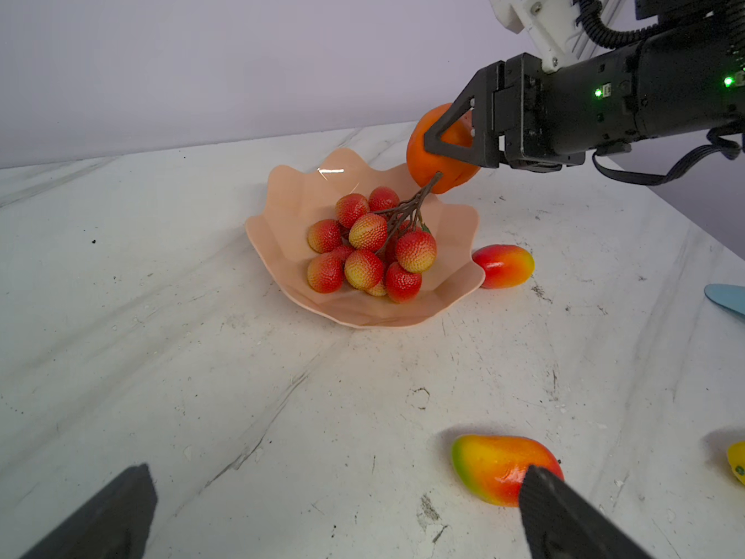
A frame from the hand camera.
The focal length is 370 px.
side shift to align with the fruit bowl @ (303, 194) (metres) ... 0.04 to the left
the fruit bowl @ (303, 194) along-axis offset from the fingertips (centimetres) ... 38
